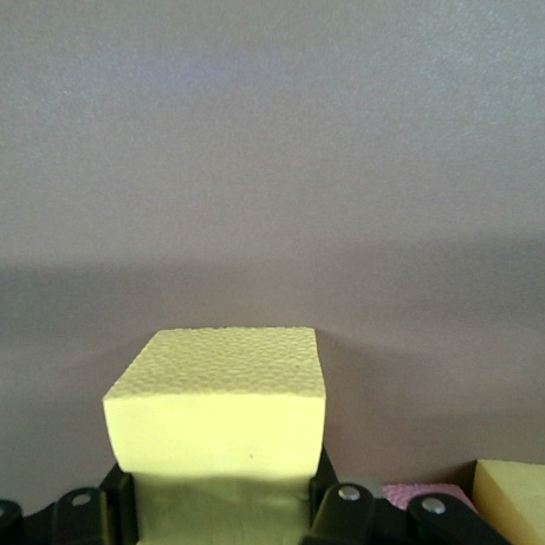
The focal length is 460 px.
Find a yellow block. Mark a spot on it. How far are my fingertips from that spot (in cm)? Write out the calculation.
Where the fingertips would meet: at (227, 451), depth ≈ 16.4 cm
Yellow block: at (214, 413), depth ≈ 11.8 cm
Forward = object depth − fingertip depth = 11.8 − 16.4 = -4.6 cm
Right of the fingertips ≈ 0.0 cm
Down from the fingertips ≈ -2.7 cm
Straight-line distance = √(forward² + right² + down²) = √((-4.6)² + 0.0² + (-2.7)²) = 5.3 cm
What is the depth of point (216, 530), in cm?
12.6
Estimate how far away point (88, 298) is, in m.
0.179
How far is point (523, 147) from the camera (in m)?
0.155
